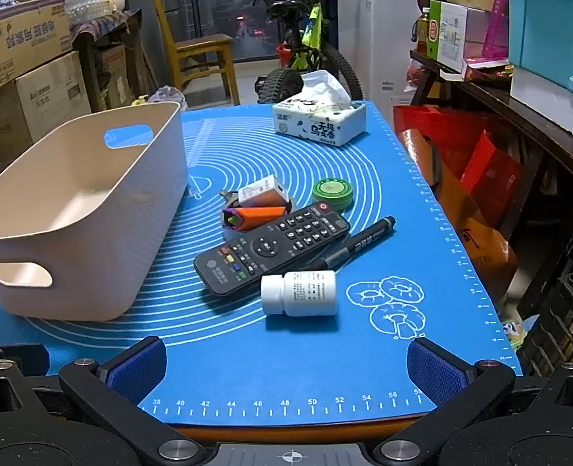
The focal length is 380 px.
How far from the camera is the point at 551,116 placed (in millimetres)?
658

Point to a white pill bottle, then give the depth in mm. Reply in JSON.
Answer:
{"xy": [299, 293], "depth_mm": 294}

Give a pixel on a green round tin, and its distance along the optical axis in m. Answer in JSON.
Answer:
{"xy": [333, 193], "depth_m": 0.434}

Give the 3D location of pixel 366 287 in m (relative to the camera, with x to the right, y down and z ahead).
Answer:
(0.073, 0.049, 0.337)

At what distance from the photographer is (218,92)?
2490 millimetres

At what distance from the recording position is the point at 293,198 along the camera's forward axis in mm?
468

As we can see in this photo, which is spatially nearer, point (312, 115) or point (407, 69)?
point (312, 115)

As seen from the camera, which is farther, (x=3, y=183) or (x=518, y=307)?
(x=518, y=307)

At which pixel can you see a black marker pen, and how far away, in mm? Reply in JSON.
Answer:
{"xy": [357, 243], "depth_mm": 369}

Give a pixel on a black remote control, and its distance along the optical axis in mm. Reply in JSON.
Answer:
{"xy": [271, 248], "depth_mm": 356}

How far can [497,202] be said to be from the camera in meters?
0.875

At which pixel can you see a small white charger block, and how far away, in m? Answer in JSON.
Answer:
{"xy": [261, 192], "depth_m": 0.407}

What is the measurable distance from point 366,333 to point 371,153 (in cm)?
34.1

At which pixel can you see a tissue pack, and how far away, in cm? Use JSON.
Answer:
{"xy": [319, 121], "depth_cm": 57.2}

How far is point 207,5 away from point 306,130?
9.580ft

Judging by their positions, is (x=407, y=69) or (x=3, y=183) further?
(x=407, y=69)

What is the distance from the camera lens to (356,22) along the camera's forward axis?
1548mm

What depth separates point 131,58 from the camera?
5.780 feet

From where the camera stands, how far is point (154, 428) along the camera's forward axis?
0.202 feet

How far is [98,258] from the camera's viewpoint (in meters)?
0.274

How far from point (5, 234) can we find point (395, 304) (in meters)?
0.431

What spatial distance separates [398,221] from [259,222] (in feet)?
0.518

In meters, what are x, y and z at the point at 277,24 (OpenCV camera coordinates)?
(-0.086, -1.854, 2.997)
